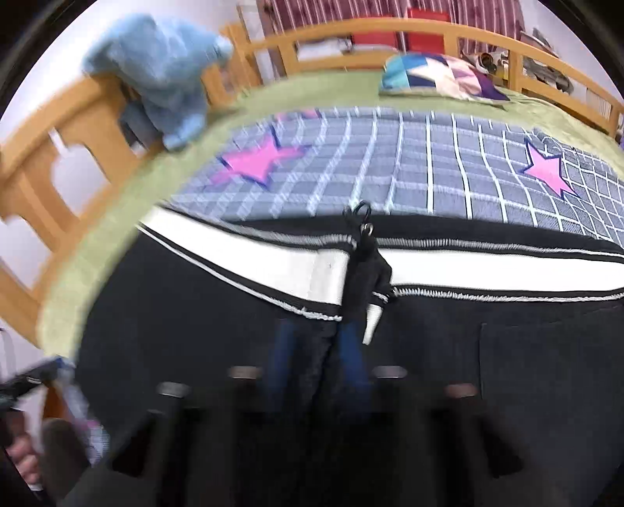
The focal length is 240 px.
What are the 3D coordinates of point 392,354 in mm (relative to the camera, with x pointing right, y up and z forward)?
(45, -53, 132)

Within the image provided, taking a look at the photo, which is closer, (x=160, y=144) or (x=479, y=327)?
(x=479, y=327)

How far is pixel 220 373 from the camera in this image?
14.4 centimetres

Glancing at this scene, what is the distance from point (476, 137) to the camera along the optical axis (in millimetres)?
267

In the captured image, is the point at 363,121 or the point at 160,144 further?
the point at 160,144

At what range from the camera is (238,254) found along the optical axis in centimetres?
19.2

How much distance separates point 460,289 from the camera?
14.3 centimetres

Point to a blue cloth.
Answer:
[163,74]

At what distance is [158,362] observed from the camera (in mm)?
157

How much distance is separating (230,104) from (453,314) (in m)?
1.032

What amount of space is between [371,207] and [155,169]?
1.879 feet

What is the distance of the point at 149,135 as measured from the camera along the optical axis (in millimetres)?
527

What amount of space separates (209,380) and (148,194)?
445 mm

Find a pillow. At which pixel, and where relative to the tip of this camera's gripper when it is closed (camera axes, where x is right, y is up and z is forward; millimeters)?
(440, 78), offset (315, 515, 282)

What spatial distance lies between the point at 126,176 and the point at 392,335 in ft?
2.393

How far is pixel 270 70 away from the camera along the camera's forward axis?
0.822m

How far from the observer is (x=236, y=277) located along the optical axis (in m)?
0.182

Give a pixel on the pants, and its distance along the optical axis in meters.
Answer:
[194,323], 0.171 meters

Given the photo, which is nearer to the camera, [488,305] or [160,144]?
[488,305]

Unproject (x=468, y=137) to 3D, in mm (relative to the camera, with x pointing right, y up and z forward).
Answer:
(228, 194, 271)
